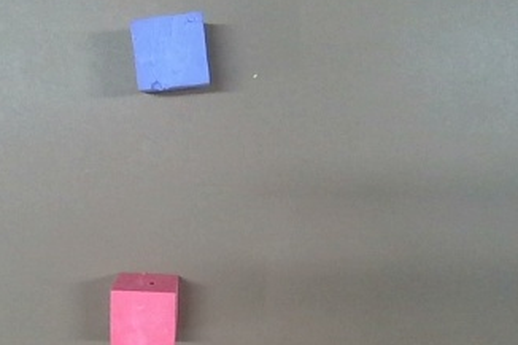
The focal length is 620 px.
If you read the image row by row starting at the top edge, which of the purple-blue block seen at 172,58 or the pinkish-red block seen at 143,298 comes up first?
the purple-blue block
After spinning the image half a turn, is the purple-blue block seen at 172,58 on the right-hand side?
yes
